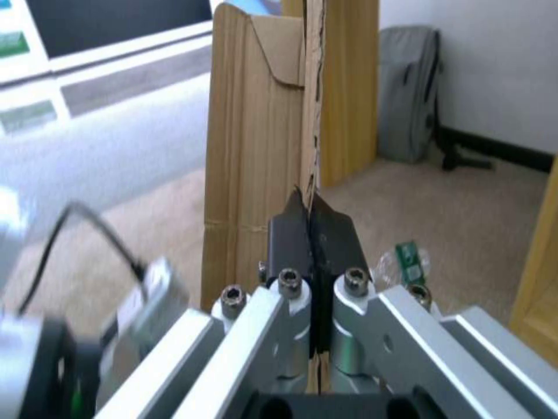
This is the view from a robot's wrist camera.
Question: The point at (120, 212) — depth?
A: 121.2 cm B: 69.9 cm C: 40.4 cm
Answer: A

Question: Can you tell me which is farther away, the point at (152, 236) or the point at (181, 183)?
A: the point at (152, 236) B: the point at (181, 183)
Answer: B

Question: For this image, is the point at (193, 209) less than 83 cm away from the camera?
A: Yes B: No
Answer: B

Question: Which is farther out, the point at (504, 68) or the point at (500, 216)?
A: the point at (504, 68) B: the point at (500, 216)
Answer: A

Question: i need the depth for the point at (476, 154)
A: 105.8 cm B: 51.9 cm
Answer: A

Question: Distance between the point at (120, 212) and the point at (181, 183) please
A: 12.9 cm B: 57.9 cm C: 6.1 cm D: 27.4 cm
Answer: D

